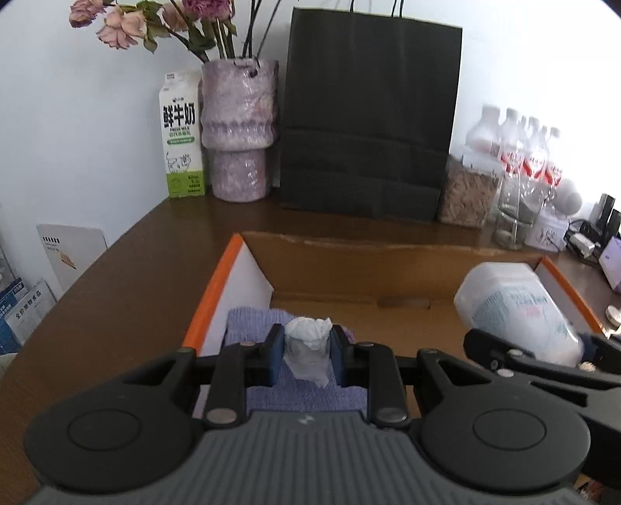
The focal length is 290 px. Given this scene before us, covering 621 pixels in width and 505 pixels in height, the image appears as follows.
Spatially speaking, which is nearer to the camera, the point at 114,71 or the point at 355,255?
the point at 355,255

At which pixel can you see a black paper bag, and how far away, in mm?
(369, 117), 379 mm

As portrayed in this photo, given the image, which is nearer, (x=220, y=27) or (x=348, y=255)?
(x=348, y=255)

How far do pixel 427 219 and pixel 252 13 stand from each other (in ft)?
1.361

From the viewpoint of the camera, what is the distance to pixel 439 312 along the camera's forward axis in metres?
0.274

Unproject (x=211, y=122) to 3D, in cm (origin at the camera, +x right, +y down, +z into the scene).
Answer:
(-14.8, -21.3, 39.8)

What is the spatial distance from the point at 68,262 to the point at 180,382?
43.84 inches

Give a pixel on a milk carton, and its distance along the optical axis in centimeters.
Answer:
[181, 140], 44.2 centimeters

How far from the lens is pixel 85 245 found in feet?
2.428

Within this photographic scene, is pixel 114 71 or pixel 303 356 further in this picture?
pixel 114 71

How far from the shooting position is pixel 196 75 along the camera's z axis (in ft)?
1.308

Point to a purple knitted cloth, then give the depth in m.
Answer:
[248, 323], 0.187 m

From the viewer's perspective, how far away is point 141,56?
43.3 cm

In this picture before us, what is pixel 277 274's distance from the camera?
27.3 cm

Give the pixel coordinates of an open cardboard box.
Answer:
(349, 268)

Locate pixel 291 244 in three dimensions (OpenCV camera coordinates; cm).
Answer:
(-1.4, -1.3, 25.4)

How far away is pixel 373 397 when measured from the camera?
0.218 feet

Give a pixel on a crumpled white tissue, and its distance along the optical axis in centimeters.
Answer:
[309, 342], 12.7 centimeters

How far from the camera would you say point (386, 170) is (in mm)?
415

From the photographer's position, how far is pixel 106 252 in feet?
1.125

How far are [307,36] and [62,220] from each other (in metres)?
0.918

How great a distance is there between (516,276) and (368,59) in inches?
13.95
